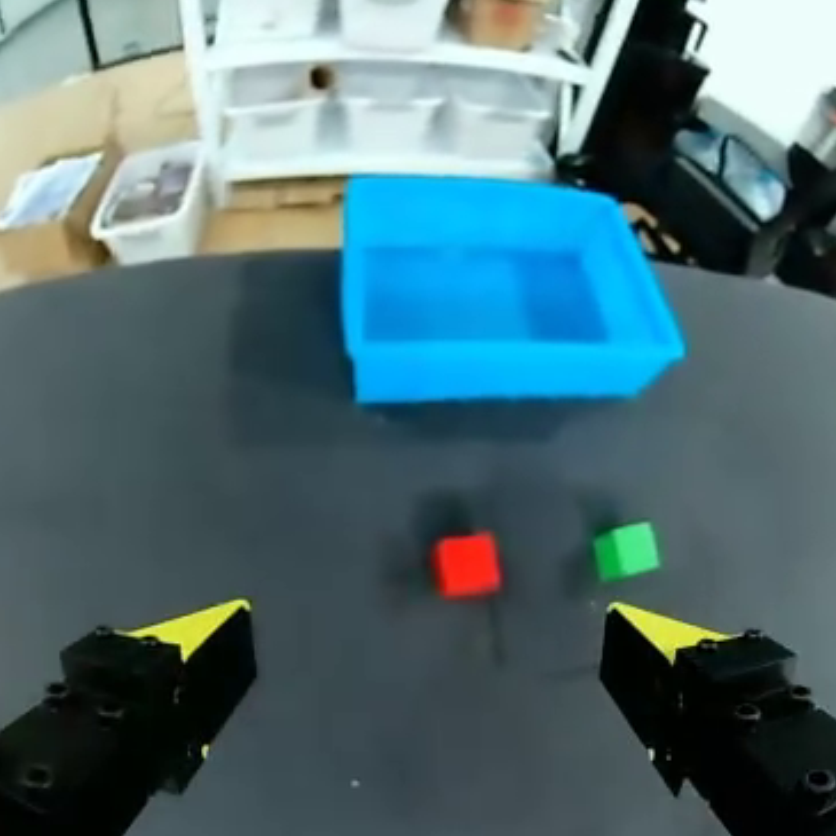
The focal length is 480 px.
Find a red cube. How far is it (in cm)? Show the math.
Position in the image: (470, 566)
Endpoints: (435, 570), (498, 562)
Apparent size = sqrt((498 - 435)^2 + (570 - 562)^2) = 64 px
True size: about 3.6 cm
Distance = focal length * true size / apparent size = 480 * 3.6 / 64 = 27.0 cm
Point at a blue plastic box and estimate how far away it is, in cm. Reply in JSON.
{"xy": [511, 363], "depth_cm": 29.7}
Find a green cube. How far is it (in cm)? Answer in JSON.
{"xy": [626, 550], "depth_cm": 28.0}
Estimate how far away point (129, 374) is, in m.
0.308
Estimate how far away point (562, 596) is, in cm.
29.1
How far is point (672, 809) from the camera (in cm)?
23.1
